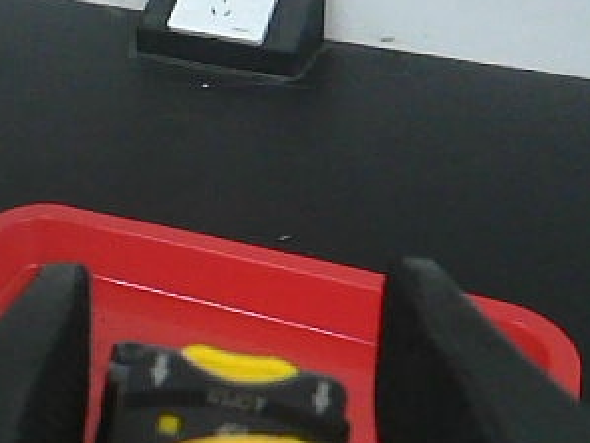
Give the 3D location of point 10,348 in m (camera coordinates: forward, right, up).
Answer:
(0.095, -0.027, -0.012)

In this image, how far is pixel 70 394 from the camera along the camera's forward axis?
0.11 metres

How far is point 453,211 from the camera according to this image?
2.182 feet

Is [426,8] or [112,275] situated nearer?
[112,275]

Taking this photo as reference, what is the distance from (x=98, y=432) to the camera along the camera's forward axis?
0.11 meters

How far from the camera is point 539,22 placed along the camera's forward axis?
32.70 inches

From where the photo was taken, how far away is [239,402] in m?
0.11

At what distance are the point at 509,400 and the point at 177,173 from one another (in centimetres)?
60.7

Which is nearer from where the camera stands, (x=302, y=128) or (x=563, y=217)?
(x=563, y=217)

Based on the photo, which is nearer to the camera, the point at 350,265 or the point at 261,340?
the point at 261,340

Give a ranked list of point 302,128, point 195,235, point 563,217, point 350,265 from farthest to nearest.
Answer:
point 302,128 > point 563,217 > point 350,265 > point 195,235

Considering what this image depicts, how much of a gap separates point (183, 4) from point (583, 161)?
354 millimetres

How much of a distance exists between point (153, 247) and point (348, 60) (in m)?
0.35

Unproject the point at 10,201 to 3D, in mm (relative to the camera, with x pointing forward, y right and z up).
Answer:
(649, -190, 13)

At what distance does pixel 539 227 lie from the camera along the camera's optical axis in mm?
654

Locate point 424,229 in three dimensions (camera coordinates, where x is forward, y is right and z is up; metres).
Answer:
(0.646, 0.083, -0.004)

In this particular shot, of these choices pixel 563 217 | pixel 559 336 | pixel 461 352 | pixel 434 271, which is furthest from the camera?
pixel 563 217

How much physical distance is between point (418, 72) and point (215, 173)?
0.790ft

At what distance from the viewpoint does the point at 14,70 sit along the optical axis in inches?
32.00

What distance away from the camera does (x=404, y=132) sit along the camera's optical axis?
751 millimetres

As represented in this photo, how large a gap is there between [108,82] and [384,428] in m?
0.71

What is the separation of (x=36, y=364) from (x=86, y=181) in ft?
1.96

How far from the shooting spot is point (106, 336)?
0.54 m
